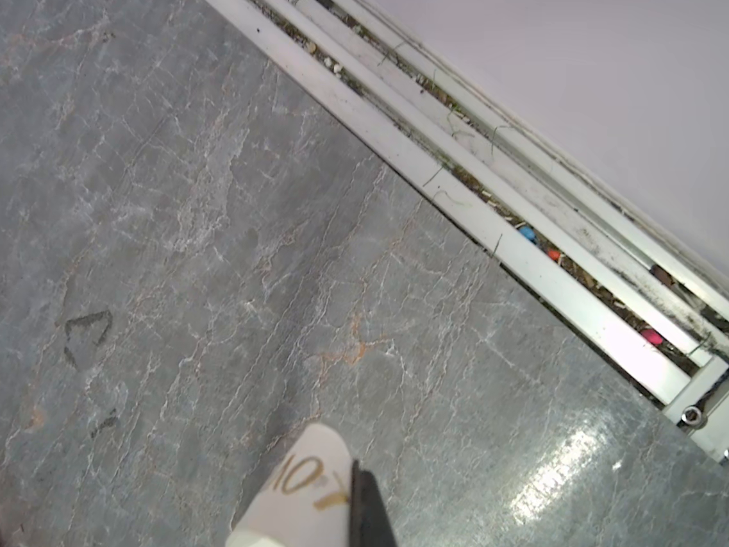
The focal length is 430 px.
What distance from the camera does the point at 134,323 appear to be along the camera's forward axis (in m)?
0.312

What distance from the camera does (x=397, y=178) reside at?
0.283 meters

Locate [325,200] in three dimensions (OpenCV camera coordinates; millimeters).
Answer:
(-27, -47, 290)

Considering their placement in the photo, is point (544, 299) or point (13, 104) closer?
point (544, 299)

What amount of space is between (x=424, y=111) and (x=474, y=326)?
143 mm

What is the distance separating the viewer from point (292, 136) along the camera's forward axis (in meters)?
0.295

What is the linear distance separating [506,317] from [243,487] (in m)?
0.204

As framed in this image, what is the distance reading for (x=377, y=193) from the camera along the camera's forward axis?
0.934ft

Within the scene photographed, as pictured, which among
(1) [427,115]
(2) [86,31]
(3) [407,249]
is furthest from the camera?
(2) [86,31]

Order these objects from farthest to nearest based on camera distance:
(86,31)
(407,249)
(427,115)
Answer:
(86,31), (427,115), (407,249)

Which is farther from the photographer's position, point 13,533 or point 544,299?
point 13,533

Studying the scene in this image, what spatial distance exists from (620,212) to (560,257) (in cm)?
5.6

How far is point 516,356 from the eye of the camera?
0.890ft

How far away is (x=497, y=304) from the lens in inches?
10.74

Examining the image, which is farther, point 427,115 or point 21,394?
point 21,394

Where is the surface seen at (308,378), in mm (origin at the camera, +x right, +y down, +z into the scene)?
(-38, 65, 292)

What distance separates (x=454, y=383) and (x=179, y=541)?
0.218m

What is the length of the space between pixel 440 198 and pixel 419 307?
0.070 metres

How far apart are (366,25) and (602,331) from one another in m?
0.253

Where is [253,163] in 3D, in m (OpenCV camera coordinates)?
(-0.079, -0.074, 0.299)

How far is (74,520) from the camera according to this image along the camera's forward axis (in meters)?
0.319

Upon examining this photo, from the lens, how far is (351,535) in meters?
0.075

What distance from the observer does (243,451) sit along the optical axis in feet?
0.978
